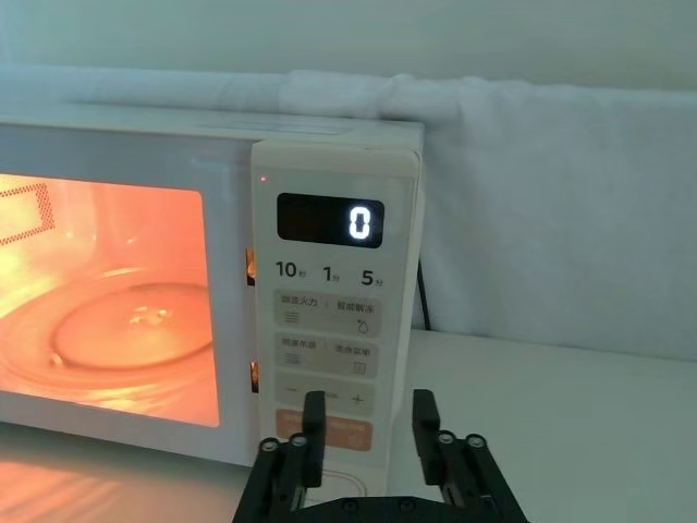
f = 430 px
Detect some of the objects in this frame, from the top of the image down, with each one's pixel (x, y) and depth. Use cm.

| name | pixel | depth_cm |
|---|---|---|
| white cloth | [558, 215] | 47.5 |
| white microwave oven | [179, 281] | 53.2 |

